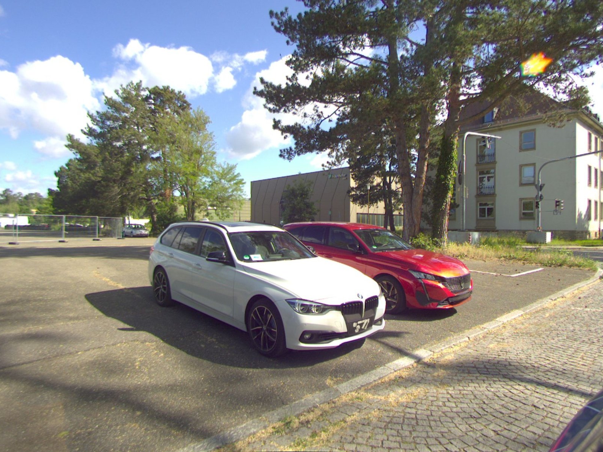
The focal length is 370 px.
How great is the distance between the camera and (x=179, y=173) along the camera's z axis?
39940 millimetres

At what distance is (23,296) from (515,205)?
43.7m

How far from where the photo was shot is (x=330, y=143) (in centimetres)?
1378

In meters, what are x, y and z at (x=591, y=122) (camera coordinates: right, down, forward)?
(29.70, -10.20, 38.77)

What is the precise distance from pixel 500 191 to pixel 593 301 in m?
37.4

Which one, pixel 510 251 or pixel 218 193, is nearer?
pixel 510 251

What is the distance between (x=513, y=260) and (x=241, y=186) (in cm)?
3441

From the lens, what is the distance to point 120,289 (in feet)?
24.6

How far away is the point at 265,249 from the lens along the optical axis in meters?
6.55

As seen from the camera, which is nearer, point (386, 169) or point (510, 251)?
point (510, 251)

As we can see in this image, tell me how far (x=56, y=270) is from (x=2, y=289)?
2.51m

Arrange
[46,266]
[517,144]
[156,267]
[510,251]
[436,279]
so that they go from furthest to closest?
[517,144]
[510,251]
[46,266]
[156,267]
[436,279]

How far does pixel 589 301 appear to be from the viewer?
777 centimetres

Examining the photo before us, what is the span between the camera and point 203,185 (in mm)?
46016

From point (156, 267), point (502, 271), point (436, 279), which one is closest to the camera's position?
point (436, 279)

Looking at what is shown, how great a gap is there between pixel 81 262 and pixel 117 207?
34.3 metres

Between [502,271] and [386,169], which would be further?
[386,169]

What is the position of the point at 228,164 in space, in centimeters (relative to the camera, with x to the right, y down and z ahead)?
(-833, -672, 4206)

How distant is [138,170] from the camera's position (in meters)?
39.6

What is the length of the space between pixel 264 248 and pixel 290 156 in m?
13.0

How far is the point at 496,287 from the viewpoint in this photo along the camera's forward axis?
29.6ft

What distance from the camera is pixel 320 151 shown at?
46.8 ft

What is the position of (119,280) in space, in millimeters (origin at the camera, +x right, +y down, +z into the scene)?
(-4110, 1185, 8388)
